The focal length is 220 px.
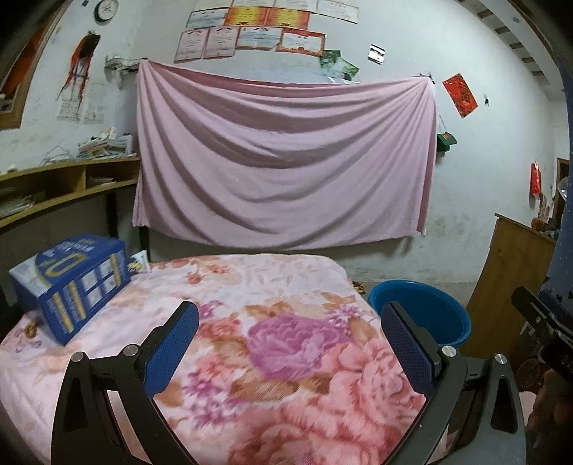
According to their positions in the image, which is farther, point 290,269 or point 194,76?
point 194,76

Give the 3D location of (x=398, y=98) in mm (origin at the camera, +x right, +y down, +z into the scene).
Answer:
(675, -878, 1010)

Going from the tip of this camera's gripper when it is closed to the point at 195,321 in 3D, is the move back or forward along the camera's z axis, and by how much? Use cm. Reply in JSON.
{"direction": "back", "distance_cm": 2.5}

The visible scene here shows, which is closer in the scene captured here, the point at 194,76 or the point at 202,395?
the point at 202,395

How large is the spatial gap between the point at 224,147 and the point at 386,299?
1.026m

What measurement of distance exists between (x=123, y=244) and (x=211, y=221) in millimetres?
876

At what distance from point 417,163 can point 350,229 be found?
23.80 inches

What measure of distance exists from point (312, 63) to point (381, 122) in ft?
1.756

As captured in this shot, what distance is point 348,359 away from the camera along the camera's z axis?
21.3 centimetres

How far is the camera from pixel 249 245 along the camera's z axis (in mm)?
1185

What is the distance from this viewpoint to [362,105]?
1019 millimetres

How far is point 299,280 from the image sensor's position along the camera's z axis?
412 mm

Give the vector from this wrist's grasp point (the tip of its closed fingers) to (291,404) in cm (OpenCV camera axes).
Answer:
(0.4, 10.7, 2.3)

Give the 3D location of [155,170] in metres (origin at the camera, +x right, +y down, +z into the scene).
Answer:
(-0.719, -0.389, 0.997)

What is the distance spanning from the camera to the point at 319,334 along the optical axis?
0.829ft

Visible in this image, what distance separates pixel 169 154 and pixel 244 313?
107.7 centimetres

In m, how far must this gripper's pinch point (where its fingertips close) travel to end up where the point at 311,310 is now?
0.196

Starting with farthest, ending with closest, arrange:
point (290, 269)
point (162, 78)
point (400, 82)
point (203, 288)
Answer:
point (400, 82) → point (162, 78) → point (290, 269) → point (203, 288)

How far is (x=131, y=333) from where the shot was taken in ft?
0.643

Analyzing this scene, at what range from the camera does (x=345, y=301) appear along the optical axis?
336 millimetres

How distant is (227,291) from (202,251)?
1047mm

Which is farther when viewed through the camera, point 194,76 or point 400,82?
point 400,82

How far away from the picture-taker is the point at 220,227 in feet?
3.746

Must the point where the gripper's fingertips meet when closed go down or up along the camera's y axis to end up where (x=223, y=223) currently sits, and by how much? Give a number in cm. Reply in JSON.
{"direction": "up", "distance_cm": 13.4}

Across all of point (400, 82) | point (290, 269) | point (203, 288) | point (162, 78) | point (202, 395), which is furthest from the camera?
point (400, 82)

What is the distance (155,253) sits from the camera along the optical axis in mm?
1275

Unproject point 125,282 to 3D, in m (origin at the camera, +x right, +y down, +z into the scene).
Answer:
(-0.258, 0.065, 0.276)
